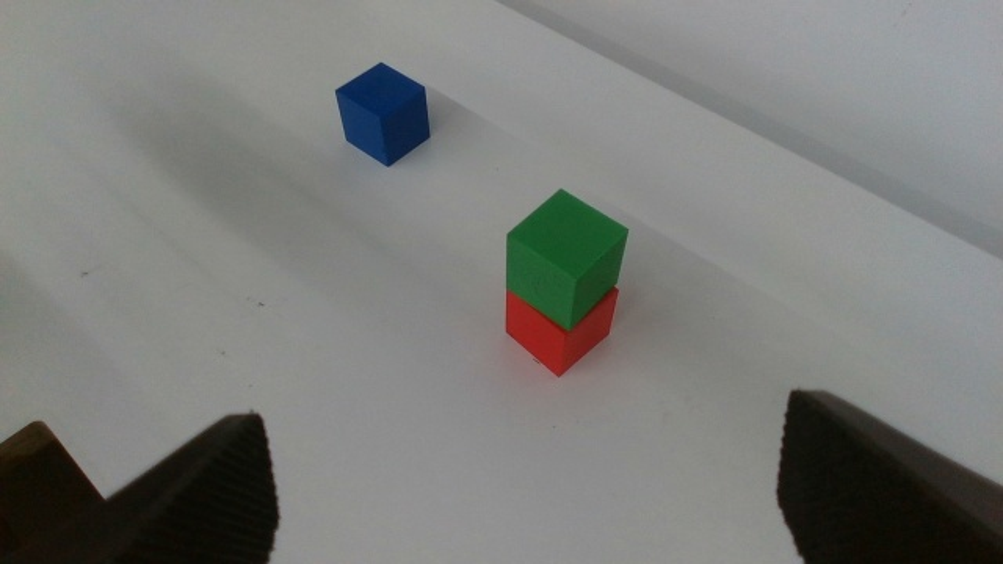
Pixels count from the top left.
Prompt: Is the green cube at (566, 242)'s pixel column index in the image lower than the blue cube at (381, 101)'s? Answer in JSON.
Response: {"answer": "no"}

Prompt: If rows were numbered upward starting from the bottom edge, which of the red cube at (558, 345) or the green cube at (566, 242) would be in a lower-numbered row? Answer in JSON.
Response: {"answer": "the red cube"}

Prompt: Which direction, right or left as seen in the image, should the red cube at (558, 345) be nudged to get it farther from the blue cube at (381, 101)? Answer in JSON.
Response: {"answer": "right"}

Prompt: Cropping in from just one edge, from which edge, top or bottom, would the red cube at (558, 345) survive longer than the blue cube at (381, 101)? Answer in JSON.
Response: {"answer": "top"}

